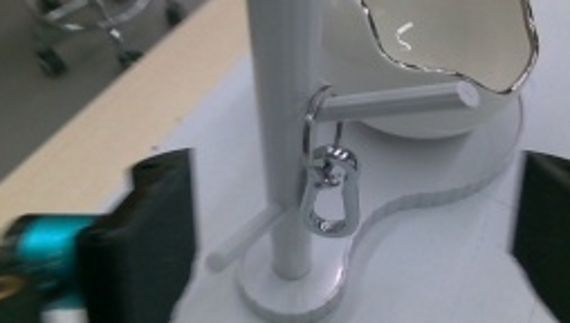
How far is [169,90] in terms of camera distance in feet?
1.221

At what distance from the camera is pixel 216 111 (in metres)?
0.336

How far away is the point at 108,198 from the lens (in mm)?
305

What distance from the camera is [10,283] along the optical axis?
6.8 cm

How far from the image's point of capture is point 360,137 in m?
0.303

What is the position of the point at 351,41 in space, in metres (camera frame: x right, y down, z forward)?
(0.033, -0.060, 0.241)

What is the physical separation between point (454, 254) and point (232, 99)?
0.583 feet

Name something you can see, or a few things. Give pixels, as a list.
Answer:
- silver clasp (331, 191)

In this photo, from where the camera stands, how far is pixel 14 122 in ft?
3.864

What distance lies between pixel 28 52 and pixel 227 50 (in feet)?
3.723

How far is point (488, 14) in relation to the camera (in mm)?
303

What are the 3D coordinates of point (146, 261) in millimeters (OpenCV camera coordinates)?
(-22, 16, 79)

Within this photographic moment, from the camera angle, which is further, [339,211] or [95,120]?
[95,120]

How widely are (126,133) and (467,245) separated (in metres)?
0.239

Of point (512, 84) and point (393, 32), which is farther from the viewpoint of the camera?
point (393, 32)

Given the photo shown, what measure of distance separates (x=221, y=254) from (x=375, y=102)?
0.227 feet

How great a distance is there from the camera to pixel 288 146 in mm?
163
